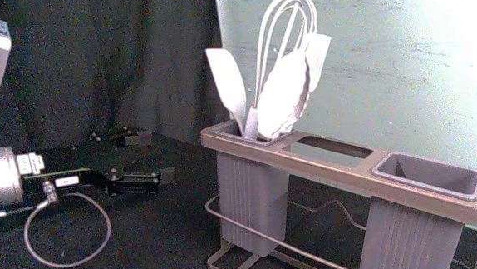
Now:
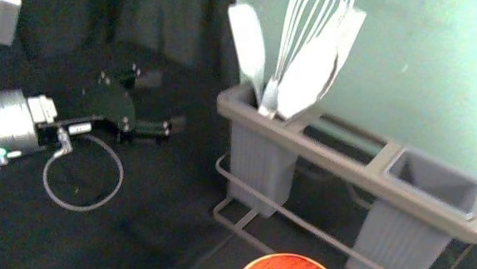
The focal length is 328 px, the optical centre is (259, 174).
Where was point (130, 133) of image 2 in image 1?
[118, 183]
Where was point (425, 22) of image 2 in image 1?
[400, 80]
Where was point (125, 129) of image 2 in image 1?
[113, 178]
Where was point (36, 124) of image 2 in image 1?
[21, 176]
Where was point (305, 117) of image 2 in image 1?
[288, 138]
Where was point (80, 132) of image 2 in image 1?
[66, 185]
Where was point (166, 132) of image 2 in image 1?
[155, 181]
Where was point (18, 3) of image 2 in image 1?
[8, 49]
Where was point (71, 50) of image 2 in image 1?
[73, 137]
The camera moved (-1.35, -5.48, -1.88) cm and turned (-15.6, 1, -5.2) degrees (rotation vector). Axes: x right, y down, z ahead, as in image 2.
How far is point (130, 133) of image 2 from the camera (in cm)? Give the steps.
Same point in image 1: (118, 183)
Lens distortion: small
Corrected for the turn = (118, 183) rotated by (15.6, -1, 5.2) degrees = (110, 78)
Parallax in y = 78 - 133 = -55 px
Pixels from centre = 78 - 174 = -96 px
Depth = (focal length · move down - pixels from centre · move ahead) / parallax = (328 · (-5.48) - (-96) · (-1.88)) / (-55) = (-1797.44 - 180.48) / (-55) = -1977.92 / (-55) = 36.0 cm
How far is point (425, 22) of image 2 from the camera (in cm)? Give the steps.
Same point in image 1: (400, 80)
Lens distortion: small
Corrected for the turn = (400, 80) rotated by (15.6, -1, 5.2) degrees = (423, -11)
Parallax in y = -11 - 22 = -33 px
Pixels from centre = -11 - 174 = -185 px
Depth = (focal length · move down - pixels from centre · move ahead) / parallax = (328 · (-5.48) - (-185) · (-1.88)) / (-33) = (-1797.44 - 347.8) / (-33) = -2145.24 / (-33) = 65.0 cm
